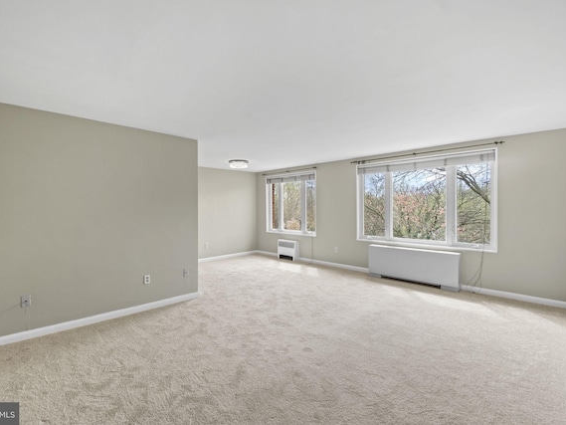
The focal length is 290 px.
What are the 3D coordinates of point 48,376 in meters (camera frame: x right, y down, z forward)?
(-1.84, 1.29, 2.16)

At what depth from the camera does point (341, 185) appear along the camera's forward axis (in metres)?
6.24

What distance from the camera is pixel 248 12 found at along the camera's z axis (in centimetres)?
148

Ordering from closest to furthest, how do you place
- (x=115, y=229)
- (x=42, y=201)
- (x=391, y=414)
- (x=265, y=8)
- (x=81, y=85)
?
1. (x=265, y=8)
2. (x=391, y=414)
3. (x=81, y=85)
4. (x=42, y=201)
5. (x=115, y=229)

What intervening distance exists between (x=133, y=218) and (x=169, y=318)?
1308 mm

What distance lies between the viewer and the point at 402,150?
5250mm

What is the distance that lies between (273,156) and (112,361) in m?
4.20

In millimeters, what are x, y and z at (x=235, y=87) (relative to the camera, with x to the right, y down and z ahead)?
(-406, -1055, 2402)

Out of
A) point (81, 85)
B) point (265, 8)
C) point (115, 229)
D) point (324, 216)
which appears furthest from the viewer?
point (324, 216)

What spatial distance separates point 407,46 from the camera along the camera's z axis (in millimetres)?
1856

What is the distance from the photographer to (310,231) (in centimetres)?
704

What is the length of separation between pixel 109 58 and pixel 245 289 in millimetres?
3593

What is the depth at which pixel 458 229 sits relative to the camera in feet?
16.0

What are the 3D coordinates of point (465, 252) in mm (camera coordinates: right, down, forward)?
(2865, 629, 4702)

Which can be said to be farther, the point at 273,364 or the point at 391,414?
the point at 273,364

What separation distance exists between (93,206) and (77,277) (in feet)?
2.63

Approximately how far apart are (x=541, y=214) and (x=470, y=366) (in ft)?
9.16

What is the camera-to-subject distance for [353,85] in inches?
94.8

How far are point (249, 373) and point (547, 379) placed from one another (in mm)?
2302

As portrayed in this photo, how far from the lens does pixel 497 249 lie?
14.5 feet

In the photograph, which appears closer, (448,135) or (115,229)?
(115,229)

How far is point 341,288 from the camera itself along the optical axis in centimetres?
473

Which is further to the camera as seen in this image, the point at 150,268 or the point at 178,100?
the point at 150,268
